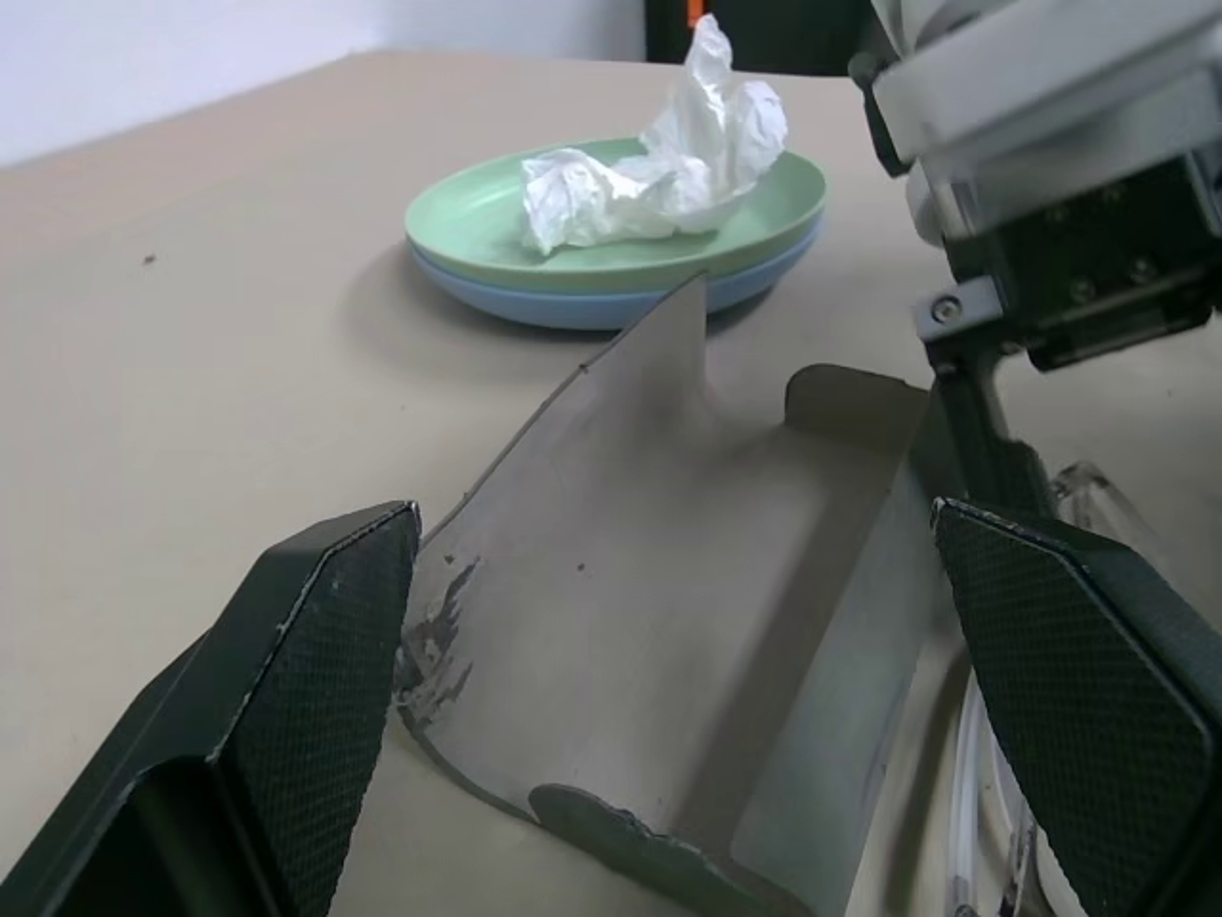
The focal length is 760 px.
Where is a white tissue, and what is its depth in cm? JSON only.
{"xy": [718, 134], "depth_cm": 29.8}
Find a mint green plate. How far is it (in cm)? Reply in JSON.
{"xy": [464, 220], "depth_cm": 33.9}
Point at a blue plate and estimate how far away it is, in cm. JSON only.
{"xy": [548, 310], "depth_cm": 26.7}
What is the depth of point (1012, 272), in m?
0.141
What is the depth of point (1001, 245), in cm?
13.9
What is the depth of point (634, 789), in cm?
15.3
